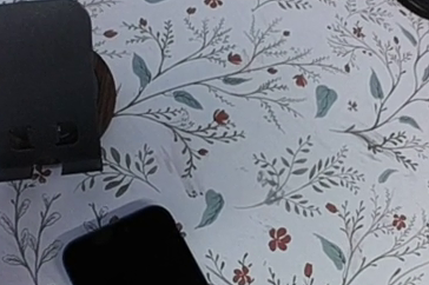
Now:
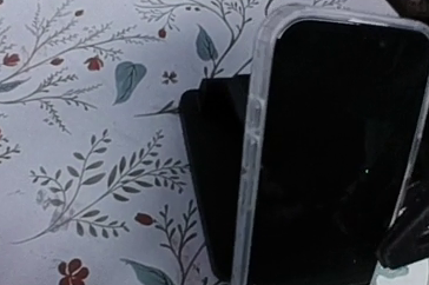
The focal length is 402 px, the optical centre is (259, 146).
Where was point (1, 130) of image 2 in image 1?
[229, 115]
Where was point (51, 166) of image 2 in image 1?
[269, 154]
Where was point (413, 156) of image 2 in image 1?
moved
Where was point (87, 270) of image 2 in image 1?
[290, 237]
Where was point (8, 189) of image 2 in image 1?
[235, 164]
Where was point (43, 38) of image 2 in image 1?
[259, 47]
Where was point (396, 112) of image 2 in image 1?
moved
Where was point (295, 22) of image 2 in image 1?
moved
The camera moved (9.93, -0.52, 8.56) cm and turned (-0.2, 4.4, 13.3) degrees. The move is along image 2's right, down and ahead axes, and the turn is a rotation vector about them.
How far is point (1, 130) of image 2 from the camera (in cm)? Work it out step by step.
Same point in image 1: (229, 115)
Lens distortion: too large to triangulate
Depth by eye ~ 19.7 cm
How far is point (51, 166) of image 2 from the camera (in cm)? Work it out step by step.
Same point in image 1: (269, 154)
Lens distortion: too large to triangulate
Depth by eye ~ 19.8 cm
